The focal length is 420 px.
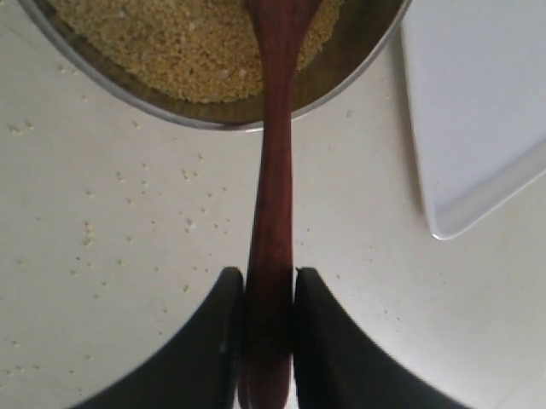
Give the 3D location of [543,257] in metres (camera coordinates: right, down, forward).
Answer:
(0.285, 0.074, 0.446)

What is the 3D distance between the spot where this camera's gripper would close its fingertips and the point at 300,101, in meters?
0.073

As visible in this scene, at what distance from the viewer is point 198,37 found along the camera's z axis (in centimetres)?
14.5

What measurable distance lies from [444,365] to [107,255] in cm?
37.1

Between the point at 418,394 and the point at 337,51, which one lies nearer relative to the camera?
the point at 418,394

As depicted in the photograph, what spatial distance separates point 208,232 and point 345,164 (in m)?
0.095

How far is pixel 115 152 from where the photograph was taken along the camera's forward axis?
0.631 ft

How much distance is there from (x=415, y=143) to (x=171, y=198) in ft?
0.536

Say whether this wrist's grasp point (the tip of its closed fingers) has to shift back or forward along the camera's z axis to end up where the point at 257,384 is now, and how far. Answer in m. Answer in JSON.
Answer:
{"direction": "back", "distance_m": 0.018}

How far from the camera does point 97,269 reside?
0.691ft

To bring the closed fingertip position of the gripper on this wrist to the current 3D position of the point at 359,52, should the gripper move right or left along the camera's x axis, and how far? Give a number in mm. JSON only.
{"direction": "right", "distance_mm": 34}

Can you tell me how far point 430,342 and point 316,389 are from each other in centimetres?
37.1

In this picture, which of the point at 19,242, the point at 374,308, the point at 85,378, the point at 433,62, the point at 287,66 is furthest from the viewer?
the point at 374,308

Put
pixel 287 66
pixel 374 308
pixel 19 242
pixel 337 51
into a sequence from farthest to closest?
pixel 374 308
pixel 19 242
pixel 337 51
pixel 287 66

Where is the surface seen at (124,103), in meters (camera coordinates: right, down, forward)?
(-0.065, -0.037, 0.186)

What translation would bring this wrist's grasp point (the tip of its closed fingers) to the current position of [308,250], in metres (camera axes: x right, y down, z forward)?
(0.025, 0.010, 0.157)

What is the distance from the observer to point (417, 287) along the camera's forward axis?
35.6cm

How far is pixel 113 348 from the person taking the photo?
234 mm

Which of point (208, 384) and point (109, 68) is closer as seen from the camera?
point (208, 384)

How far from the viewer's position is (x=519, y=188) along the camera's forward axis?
1.148 feet

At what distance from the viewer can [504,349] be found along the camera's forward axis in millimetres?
489

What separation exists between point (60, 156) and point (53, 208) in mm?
25

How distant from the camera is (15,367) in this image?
0.211 m

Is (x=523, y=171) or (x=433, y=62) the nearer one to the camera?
(x=433, y=62)

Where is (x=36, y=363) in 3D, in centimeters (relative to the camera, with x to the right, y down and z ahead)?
(-11.9, 8.9, 21.5)

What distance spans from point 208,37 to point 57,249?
123 mm

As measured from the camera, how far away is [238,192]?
23.3 centimetres
